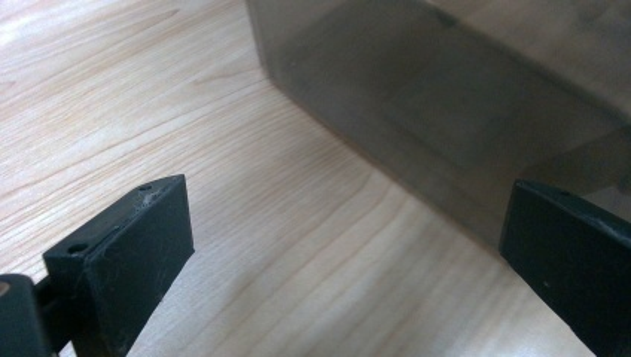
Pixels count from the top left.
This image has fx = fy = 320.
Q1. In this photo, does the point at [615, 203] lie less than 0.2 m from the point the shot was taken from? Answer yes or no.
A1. Yes

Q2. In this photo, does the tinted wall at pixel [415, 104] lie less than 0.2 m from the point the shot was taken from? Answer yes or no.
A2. Yes

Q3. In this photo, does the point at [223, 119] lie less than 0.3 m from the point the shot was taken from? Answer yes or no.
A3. Yes

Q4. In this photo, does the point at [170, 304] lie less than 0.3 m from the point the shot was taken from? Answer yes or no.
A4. Yes

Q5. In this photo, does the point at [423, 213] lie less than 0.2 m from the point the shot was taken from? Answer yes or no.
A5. Yes

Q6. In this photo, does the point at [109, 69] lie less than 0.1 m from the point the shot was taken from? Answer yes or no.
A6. No

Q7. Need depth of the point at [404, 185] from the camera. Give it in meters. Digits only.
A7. 0.145

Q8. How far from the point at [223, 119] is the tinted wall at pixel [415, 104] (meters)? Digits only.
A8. 0.095

